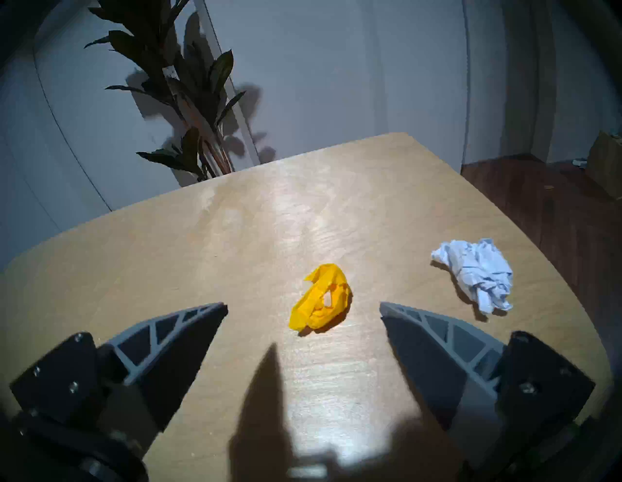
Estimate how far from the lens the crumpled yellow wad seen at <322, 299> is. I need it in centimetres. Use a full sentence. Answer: Relative to the camera, the crumpled yellow wad seen at <322, 299> sits at a depth of 14.9 cm.
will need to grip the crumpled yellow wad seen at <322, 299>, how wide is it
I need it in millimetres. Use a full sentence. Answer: The crumpled yellow wad seen at <322, 299> measures 31 mm across.
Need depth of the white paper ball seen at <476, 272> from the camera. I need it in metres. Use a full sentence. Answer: The distance between the lens and the white paper ball seen at <476, 272> is 0.129 m.
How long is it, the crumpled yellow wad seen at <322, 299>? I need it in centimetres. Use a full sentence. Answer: The longest side of the crumpled yellow wad seen at <322, 299> is approximately 4.5 cm.
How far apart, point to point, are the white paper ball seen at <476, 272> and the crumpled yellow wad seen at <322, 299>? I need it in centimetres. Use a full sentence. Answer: The straight-line distance between the white paper ball seen at <476, 272> and the crumpled yellow wad seen at <322, 299> is 9.4 cm.
